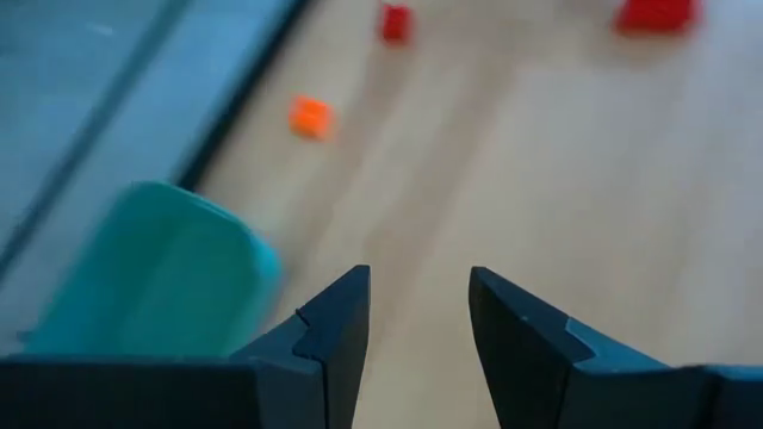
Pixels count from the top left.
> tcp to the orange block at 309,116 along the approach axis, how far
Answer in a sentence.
Moving straight along its axis, the tool tip reaches the level of the orange block at 309,116 after 30.0 cm.
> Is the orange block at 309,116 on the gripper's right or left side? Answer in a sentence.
Relative to the end effector, the orange block at 309,116 falls on the left.
